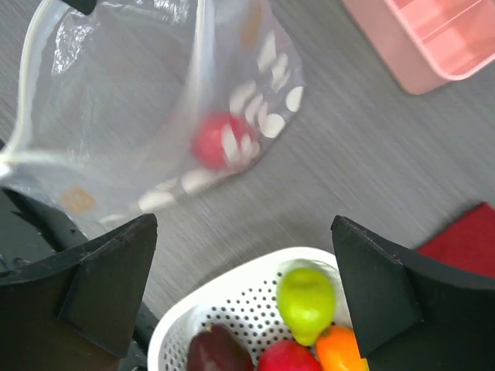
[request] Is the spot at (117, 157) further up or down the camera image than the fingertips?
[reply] up
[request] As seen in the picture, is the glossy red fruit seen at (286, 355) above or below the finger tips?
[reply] below
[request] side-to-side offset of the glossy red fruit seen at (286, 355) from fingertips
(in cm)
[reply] 4.5 centimeters right
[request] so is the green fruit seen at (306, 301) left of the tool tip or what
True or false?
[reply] false
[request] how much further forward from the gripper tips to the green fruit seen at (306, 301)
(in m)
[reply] ~0.031 meters
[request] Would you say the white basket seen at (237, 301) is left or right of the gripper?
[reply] left
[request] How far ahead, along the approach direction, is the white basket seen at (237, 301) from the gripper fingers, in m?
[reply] ~0.054 meters
